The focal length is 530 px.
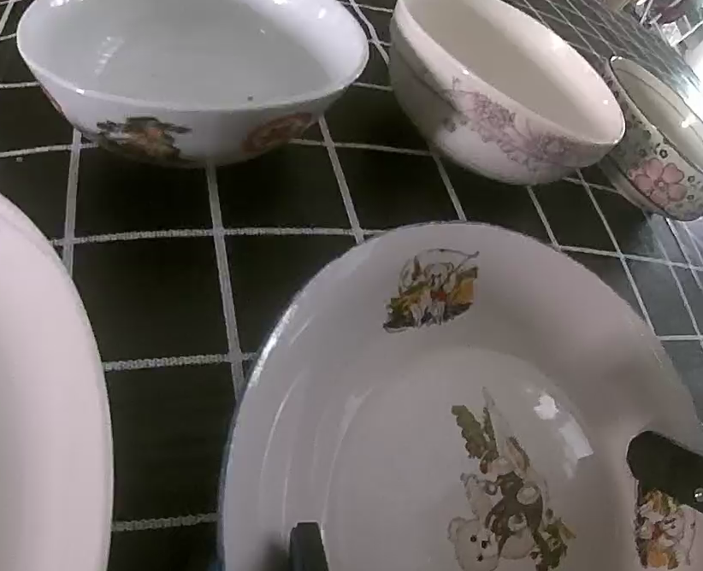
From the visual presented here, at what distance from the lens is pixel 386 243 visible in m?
0.15

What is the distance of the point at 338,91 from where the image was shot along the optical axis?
0.15 meters

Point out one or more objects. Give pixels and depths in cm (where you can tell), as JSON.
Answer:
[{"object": "pale floral bowl", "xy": [499, 81]}, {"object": "pink-flower bowl", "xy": [670, 141]}, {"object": "white cartoon bowl", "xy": [191, 60], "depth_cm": 19.2}, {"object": "round white bear-print plate", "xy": [469, 458], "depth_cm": 15.3}]

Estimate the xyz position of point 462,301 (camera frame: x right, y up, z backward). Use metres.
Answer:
(0.035, -0.004, -0.165)

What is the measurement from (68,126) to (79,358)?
0.12 m

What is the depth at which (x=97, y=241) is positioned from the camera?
0.16 meters

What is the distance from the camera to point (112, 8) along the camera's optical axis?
0.17m

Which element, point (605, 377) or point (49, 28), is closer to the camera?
point (49, 28)

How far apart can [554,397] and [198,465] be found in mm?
123

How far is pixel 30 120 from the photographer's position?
181 mm

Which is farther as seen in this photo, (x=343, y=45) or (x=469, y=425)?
(x=343, y=45)

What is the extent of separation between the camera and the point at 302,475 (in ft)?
0.40

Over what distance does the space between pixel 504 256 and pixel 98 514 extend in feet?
0.45

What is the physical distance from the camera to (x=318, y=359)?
5.21 inches

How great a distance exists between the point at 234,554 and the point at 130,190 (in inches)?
5.29

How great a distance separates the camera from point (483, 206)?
233 millimetres

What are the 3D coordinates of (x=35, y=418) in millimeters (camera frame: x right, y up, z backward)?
(-77, -30, -109)

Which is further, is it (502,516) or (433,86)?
(433,86)
